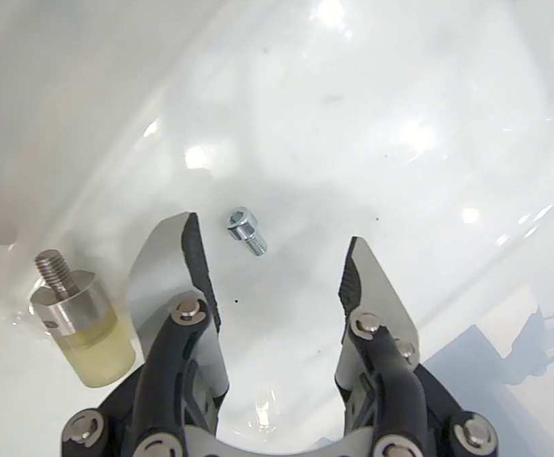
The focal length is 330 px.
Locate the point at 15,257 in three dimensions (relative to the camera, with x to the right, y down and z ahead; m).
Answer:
(-0.107, 0.012, 0.127)

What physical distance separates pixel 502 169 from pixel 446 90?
0.166 ft

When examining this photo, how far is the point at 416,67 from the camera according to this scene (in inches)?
5.00

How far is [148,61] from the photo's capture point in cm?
11.0

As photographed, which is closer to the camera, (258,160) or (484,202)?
(258,160)

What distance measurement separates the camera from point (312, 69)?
0.12 metres

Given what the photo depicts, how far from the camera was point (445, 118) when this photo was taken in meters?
0.14

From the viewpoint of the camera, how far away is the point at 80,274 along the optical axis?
0.424ft

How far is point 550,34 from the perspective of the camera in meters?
0.13

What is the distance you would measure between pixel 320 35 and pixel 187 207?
0.266 ft

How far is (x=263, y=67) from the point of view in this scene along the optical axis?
11.8 centimetres

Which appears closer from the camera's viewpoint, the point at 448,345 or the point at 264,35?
the point at 264,35

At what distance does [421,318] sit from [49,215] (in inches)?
7.47

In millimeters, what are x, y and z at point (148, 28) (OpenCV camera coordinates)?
(-42, -65, 106)

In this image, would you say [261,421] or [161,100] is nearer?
[161,100]

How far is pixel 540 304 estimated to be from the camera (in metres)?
0.19

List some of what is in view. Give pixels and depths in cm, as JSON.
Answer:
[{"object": "small silver bolt", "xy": [247, 232], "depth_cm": 13.6}, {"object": "white table", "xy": [396, 86], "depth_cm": 12.8}, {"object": "threaded stud", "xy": [80, 322], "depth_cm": 12.2}]

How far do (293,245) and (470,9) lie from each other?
0.12 meters
